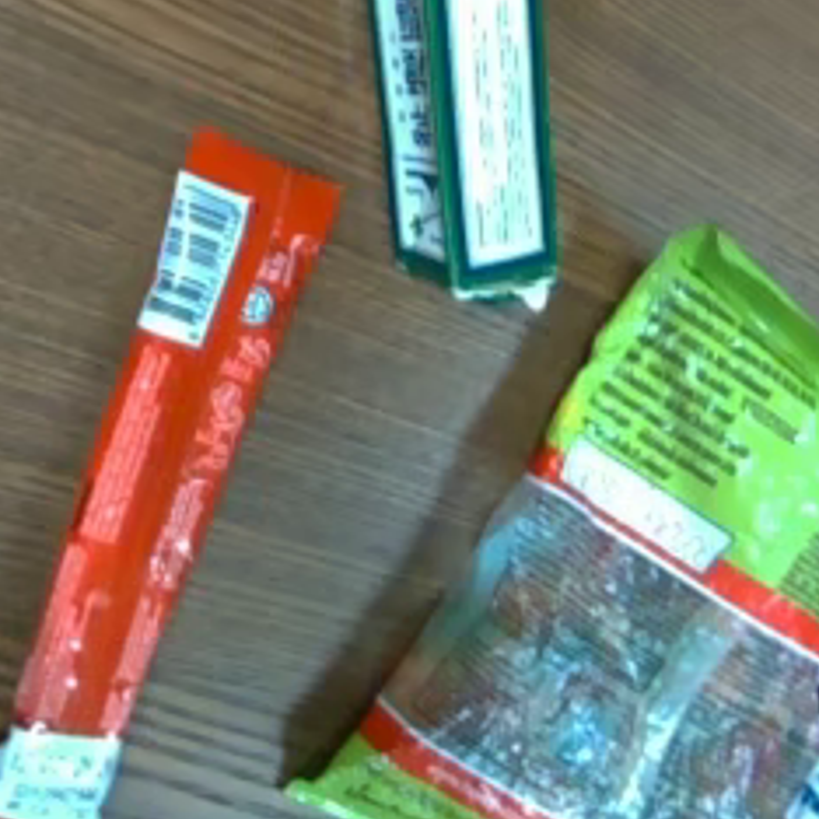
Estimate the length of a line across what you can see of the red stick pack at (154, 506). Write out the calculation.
Actual span ≈ 2.8 cm
Opposite edges: (84, 480), (205, 526)
Apparent span = √((205 − 84)² + (526 − 480)²) = 129 px
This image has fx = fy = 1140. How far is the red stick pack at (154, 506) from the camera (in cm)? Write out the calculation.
Distance from the camera = focal length × actual span / apparent span = 1140 × 2.8 / 129 = 24.7 cm
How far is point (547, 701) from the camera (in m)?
0.27
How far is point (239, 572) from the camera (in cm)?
25.5
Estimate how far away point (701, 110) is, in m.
0.28
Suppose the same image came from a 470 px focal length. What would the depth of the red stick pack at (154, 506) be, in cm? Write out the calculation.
Distance from the camera = focal length × actual span / apparent span = 470 × 2.8 / 129 = 10.2 cm
